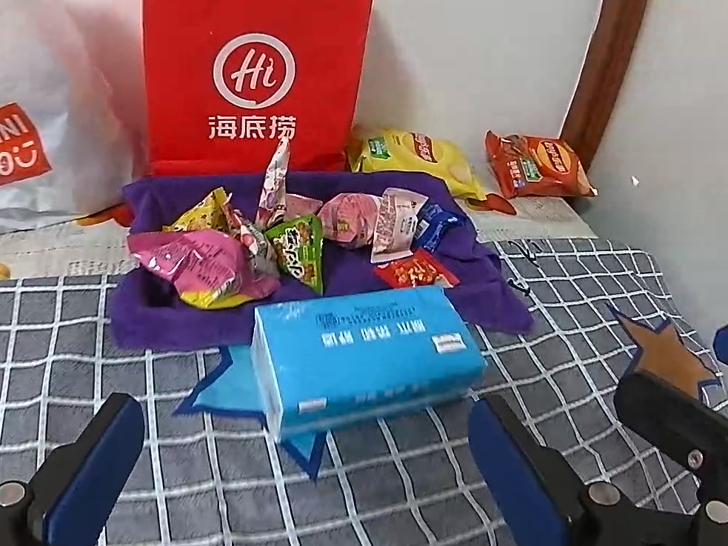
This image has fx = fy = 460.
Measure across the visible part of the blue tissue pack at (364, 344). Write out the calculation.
True span ≈ 9.1 cm
Edges: (353, 294), (380, 416)
Span in pixels = √((380 − 353)² + (416 − 294)²) = 125 px
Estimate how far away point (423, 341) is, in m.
0.317
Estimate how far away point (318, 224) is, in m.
0.391
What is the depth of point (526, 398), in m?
0.354
